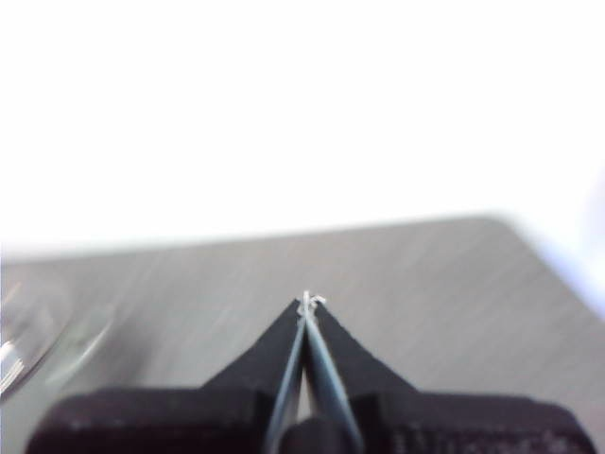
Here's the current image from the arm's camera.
Prompt: From where this photo was taken, how far away is the spot at x=109, y=72? Use a full sentence.
Response: The z-distance from the camera to the spot at x=109, y=72 is 70.6 centimeters.

Prompt: the depth at the spot at x=483, y=193? Use a full sentence.
Response: The spot at x=483, y=193 lies at roughly 83.3 centimeters from the camera.

Prompt: Find out if the spot at x=191, y=291 is farther than 110 centimeters from the camera
Answer yes or no.
Response: No

Prompt: Estimate the distance from the camera to the spot at x=148, y=113. Use a full sentence.
Response: The spot at x=148, y=113 appears at a camera distance of 74.3 centimeters.

Prompt: please estimate depth for the spot at x=276, y=71
Use a full sentence.
Response: The spot at x=276, y=71 lies at roughly 70.3 centimeters from the camera.

